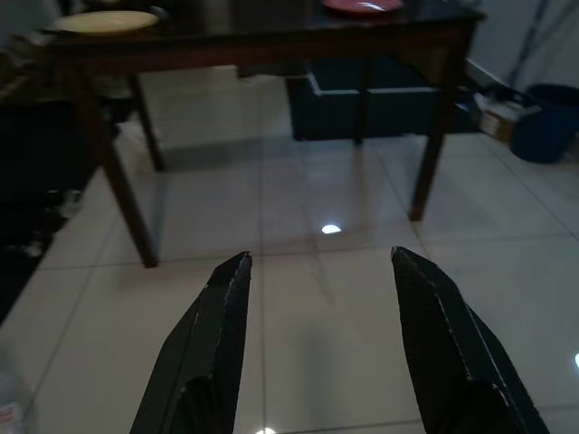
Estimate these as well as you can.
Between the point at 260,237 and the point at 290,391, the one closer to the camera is the point at 290,391.
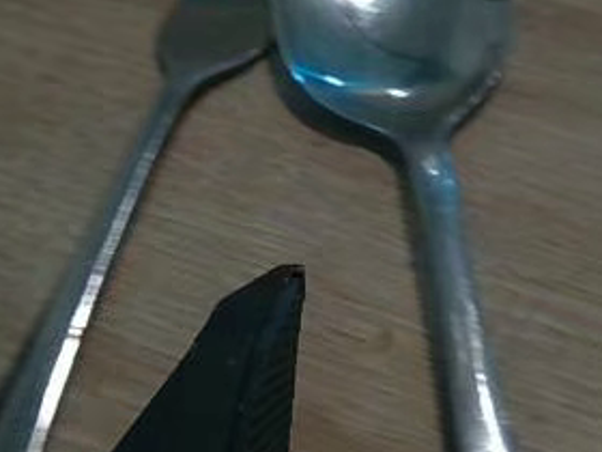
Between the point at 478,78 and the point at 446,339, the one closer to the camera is the point at 446,339.
